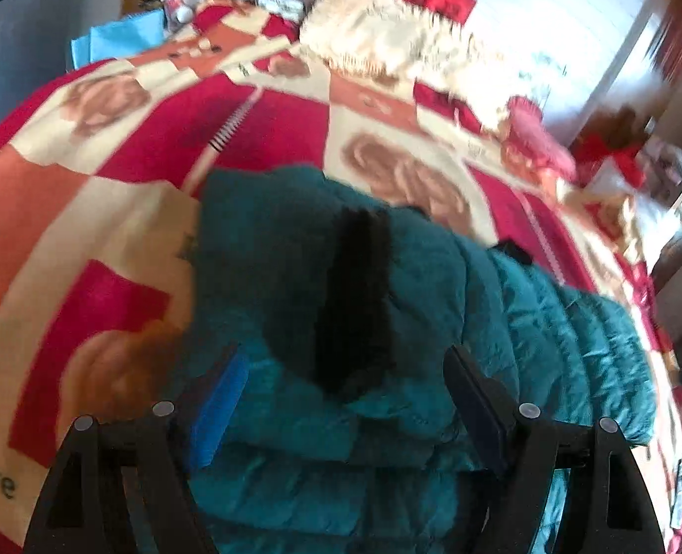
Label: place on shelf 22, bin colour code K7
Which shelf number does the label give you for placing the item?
Shelf 22
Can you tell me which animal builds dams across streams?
Beavers build dams across streams using branches and mud.
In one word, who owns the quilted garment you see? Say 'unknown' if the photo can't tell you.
Unknown
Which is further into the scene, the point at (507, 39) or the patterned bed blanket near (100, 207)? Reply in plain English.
From the camera's viewpoint, the farther of the point at (507, 39) and the patterned bed blanket near (100, 207) is the point at (507, 39).
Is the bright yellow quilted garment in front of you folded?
The quilted garment in front of you is teal, not bright yellow.
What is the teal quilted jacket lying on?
It is lying on a patterned blanket spread over a bed.
